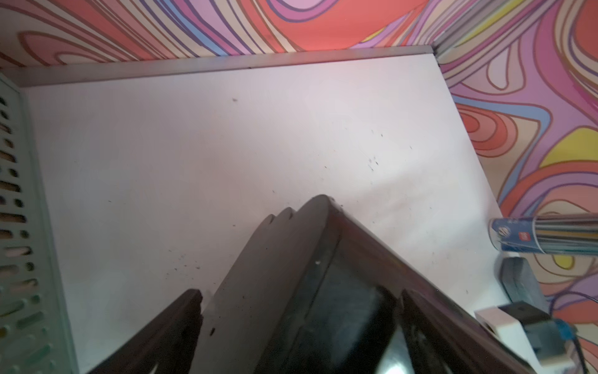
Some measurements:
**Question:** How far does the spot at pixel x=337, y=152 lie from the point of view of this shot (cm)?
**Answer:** About 33.1 cm.

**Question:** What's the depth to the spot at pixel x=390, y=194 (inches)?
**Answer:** I'd estimate 13.9 in.

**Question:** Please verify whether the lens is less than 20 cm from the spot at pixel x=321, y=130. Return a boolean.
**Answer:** false

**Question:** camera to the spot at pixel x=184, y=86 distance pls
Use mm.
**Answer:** Estimated at 264 mm.

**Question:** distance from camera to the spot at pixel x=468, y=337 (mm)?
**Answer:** It's 66 mm away.

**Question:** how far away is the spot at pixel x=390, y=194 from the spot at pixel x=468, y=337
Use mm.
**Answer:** Looks like 306 mm.

